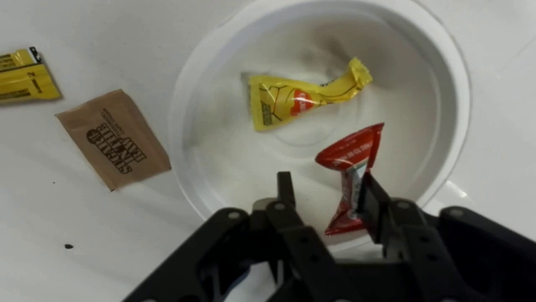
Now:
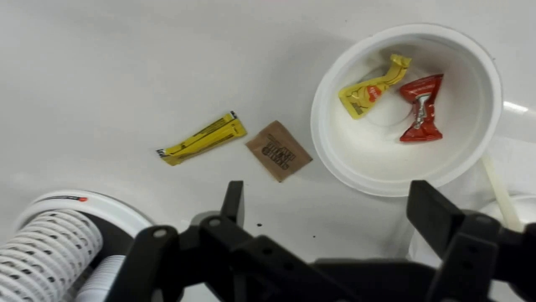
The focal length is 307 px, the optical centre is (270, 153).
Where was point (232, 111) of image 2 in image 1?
[32, 48]
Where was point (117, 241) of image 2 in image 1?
out of view
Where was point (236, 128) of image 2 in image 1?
[39, 83]
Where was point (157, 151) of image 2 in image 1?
out of view
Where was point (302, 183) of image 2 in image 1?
[151, 198]
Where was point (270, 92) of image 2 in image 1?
[118, 35]
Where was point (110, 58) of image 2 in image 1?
out of view
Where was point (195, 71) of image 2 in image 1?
out of view
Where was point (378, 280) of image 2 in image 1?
on the gripper
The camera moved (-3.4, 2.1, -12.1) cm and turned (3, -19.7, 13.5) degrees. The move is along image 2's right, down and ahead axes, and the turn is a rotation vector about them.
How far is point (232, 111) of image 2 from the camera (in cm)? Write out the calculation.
In image 1: (32, 48)
Lens distortion: small
With the camera's turn undone = (32, 48) rotated by (-3, 19.7, -13.5) degrees = (159, 119)
Parallax in x = 159 - 232 = -73 px
Pixels from centre = 159 - 270 = -111 px
Depth = (focal length × move right - pixels from centre × move ahead) / parallax = (307 × (-3.4) - (-111) × (-12.1)) / (-73) = (-1043.8 - 1343.1) / (-73) = -2386.9 / (-73) = 32.7 cm
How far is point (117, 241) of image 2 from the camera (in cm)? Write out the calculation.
In image 1: out of view, so can't triangulate
Depth ≈ 41.1 cm
